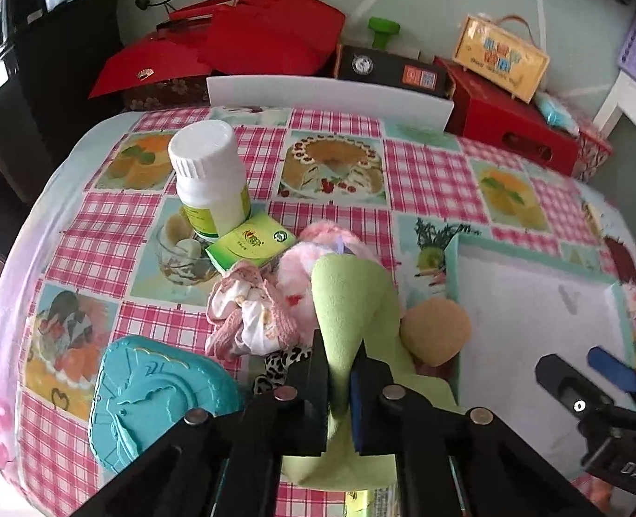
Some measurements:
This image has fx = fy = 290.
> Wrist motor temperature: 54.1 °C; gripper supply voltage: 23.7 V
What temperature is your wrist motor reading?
My wrist motor is reading 54.1 °C.
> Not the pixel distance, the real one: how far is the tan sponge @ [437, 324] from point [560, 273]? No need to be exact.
It's about 211 millimeters.
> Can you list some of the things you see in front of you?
I see a white bottle, a small green box, pink and white scrunchies, a light green cloth, a tan sponge-like pad, a teal embossed lid and a teal-rimmed box on a checked tablecloth.
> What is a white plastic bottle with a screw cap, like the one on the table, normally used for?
It is normally used for storing pills or tablets.
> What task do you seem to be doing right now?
I seem to be gripping a light green cloth to pick it up or move it on the table.
